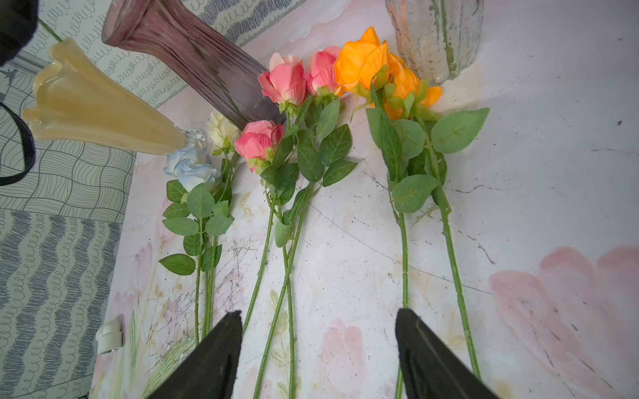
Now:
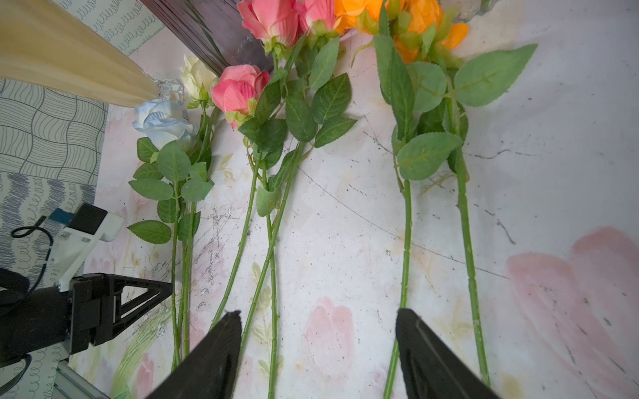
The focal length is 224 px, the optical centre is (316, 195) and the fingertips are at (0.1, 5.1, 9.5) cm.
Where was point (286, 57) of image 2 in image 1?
[297, 114]
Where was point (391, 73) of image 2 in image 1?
[380, 132]
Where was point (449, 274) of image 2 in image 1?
[442, 292]
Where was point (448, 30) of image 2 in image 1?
[425, 92]
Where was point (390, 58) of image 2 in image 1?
[379, 122]
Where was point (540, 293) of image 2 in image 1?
[519, 305]
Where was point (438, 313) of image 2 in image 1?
[436, 328]
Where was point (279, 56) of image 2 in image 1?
[291, 114]
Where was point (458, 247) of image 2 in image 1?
[447, 268]
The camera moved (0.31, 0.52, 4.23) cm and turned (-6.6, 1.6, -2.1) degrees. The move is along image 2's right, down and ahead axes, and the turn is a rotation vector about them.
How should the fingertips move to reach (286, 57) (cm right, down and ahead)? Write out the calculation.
Same point in image 1: (297, 114)
Lens distortion: small, but non-square pixels can throw off triangulation
Depth ≈ 26.0 cm
Right of the camera ≈ -3.5 cm
Down from the camera ≈ -14.9 cm
Offset = (right, down, depth) - fingertips = (-3.5, -14.9, 26.0) - (0.1, 5.1, 9.5) = (-3.6, -20.0, 16.5) cm
Between the fingers? no
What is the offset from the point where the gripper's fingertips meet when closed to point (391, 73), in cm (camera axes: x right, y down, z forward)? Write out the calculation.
Same point in image 1: (380, 132)
Lens distortion: small
Without the rotation = (380, 132) rotated by (6.6, -1.6, 2.1) degrees = (378, 106)
Parallax in y = 106 - 73 = 33 px
Pixels from centre = 106 - 195 = -89 px
Depth = (focal length × move down - pixels from centre × move ahead) / parallax = (224 × 0.52 - (-89) × 4.23) / 33 = (116.48 - (-376.47)) / 33 = 492.95 / 33 = 14.9 cm
Right of the camera ≈ 5.0 cm
Down from the camera ≈ -7.6 cm
Offset = (right, down, depth) - fingertips = (5.0, -7.6, 14.9) - (0.1, 5.1, 9.5) = (4.9, -12.7, 5.4) cm
Between the fingers? no
